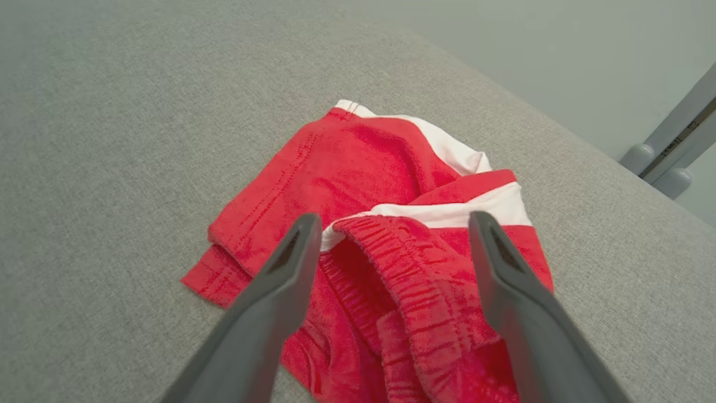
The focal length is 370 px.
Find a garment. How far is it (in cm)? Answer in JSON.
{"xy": [395, 353], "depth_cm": 13.1}
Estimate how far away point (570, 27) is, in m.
0.649
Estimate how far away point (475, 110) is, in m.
0.352
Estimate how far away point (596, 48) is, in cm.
63.6
